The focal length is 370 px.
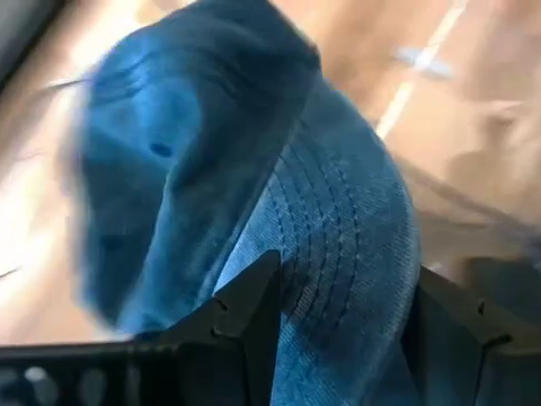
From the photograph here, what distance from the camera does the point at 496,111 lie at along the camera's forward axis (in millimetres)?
242

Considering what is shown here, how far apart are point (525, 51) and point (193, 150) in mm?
253

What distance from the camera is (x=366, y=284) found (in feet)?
0.288

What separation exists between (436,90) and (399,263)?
8.46 inches

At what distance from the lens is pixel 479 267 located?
22.3 centimetres

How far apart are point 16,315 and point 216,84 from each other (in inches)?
10.41

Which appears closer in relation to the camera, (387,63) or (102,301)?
(102,301)

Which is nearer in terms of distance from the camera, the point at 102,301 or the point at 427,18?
the point at 102,301

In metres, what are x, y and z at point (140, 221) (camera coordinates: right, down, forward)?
(-0.053, 0.008, 0.157)

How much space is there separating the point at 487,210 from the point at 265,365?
0.214 meters

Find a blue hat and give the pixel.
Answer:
[283,169]

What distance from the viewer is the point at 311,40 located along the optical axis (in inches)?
11.20

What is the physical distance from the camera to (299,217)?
4.07 inches

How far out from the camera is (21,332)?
0.291 meters

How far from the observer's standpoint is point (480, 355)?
0.058m

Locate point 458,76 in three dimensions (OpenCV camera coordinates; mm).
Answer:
(137, -93, 253)

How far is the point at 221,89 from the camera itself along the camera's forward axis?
14.1 centimetres
